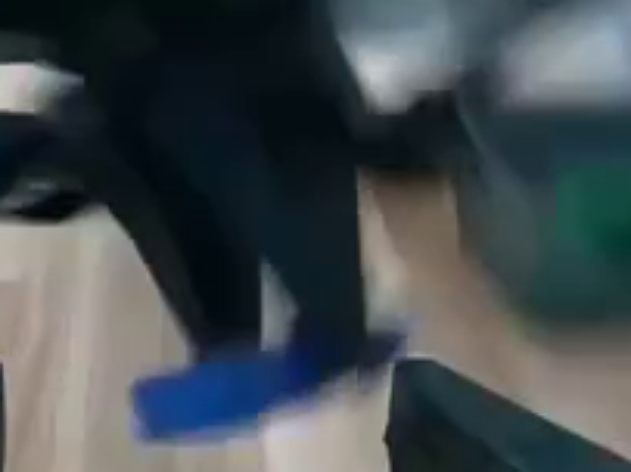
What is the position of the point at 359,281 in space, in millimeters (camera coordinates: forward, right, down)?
(227, 8, 10)

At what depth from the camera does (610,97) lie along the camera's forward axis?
0.68m

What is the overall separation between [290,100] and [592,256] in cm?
34.5

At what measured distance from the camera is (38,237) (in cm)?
61.1

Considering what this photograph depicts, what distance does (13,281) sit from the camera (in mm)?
576

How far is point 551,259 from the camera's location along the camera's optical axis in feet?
1.79

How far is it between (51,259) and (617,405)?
1.042 feet

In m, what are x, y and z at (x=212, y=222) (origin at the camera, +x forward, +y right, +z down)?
(0.228, -0.024, -0.003)

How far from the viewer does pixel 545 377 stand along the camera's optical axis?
541 millimetres

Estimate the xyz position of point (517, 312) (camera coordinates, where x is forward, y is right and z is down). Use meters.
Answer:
(0.573, 0.105, 0.041)

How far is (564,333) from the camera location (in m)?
0.57

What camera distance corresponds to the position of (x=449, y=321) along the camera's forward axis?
0.57 metres

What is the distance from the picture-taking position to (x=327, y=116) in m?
0.24

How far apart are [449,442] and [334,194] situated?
0.465 feet

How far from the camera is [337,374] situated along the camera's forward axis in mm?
219
